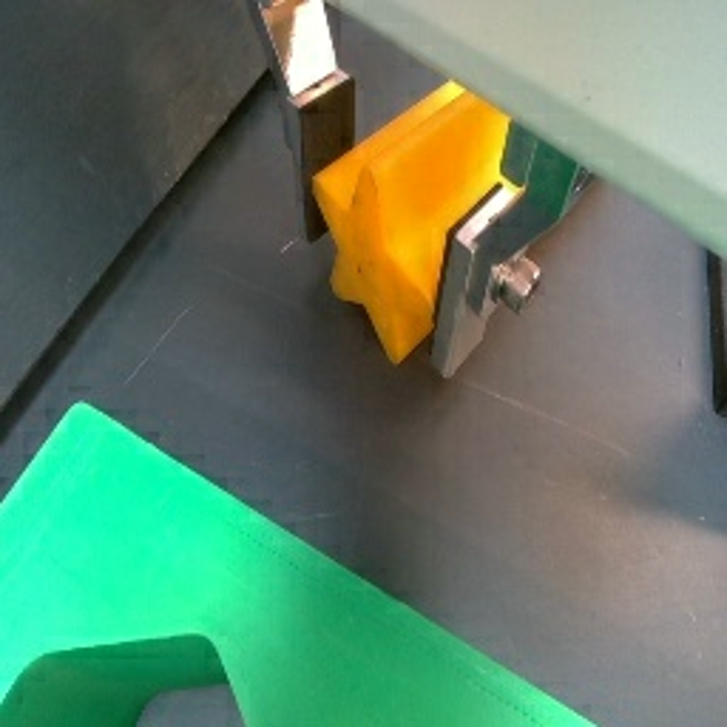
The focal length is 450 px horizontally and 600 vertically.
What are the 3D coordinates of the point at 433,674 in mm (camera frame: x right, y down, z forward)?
(12, 36, 69)

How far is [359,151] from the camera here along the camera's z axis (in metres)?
0.150

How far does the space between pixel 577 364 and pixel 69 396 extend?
6.82 inches

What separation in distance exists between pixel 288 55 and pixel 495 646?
0.140 m

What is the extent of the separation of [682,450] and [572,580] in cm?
5.4

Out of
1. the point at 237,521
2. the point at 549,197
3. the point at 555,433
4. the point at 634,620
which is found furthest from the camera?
the point at 555,433

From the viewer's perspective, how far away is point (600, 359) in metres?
0.156

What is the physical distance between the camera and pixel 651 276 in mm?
173

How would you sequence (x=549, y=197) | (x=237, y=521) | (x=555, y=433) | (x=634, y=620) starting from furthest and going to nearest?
(x=555, y=433), (x=634, y=620), (x=549, y=197), (x=237, y=521)

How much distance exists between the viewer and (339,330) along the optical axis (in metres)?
0.160

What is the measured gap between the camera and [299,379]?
0.151 m

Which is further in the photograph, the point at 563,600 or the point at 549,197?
the point at 563,600

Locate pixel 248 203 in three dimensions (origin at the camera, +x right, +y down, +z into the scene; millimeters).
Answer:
(-45, -52, 187)

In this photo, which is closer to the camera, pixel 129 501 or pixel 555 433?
pixel 129 501

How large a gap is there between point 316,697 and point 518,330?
123 millimetres

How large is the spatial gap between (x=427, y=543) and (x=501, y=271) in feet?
0.199

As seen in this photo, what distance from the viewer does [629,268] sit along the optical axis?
17.5cm

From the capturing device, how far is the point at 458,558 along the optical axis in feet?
0.414

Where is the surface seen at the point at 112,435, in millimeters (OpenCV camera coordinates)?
(-47, 10, 85)

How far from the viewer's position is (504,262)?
11.2 cm

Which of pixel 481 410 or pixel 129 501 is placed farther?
pixel 481 410

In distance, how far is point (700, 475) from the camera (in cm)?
13.8
